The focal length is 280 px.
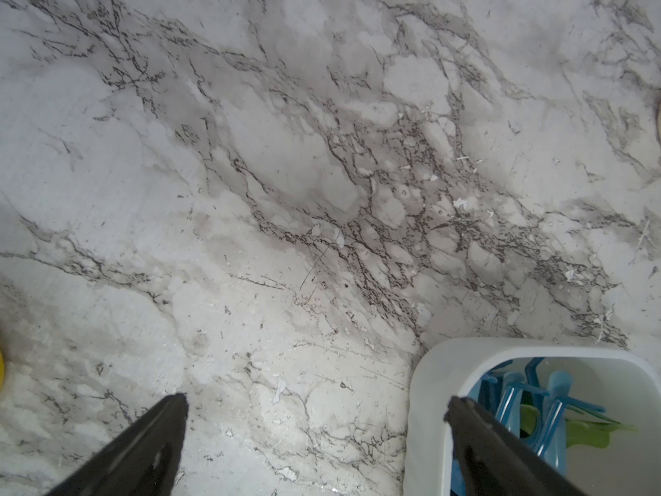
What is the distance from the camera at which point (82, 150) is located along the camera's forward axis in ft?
0.563

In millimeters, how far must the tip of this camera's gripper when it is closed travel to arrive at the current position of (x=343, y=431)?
140

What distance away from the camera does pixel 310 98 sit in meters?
0.206

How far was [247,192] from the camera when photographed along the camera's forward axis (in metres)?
0.195

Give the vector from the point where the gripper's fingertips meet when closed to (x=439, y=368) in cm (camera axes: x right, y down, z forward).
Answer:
(7.9, 2.5, 9.9)

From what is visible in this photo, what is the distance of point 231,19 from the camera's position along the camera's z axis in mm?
193

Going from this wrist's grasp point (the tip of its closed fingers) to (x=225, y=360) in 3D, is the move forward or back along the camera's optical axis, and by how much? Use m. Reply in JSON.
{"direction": "forward", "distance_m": 0.096}

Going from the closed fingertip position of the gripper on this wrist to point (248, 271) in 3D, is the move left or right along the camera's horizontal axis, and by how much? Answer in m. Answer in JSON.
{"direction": "left", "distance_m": 0.054}

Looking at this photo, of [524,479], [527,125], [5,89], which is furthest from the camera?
[527,125]

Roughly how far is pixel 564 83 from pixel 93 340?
0.416m

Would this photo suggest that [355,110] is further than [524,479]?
Yes

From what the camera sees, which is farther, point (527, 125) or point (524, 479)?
point (527, 125)

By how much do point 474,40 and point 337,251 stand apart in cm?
19.9

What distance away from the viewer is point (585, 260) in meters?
0.262

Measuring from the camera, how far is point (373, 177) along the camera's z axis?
217mm

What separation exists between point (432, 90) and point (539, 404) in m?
0.228

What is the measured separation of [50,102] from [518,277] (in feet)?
1.191

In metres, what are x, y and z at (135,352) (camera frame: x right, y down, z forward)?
(-0.130, 0.065, 0.177)

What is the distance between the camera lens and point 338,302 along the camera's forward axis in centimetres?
20.9

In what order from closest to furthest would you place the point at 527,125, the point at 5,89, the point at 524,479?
the point at 524,479 < the point at 5,89 < the point at 527,125

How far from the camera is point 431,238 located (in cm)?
22.7

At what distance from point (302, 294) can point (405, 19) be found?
0.216m

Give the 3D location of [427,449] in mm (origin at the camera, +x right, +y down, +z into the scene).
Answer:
(63, 124, 184)

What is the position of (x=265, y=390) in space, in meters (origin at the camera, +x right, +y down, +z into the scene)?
(-0.048, 0.096, 0.196)

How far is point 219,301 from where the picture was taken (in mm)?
190

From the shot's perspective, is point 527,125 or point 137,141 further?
point 527,125
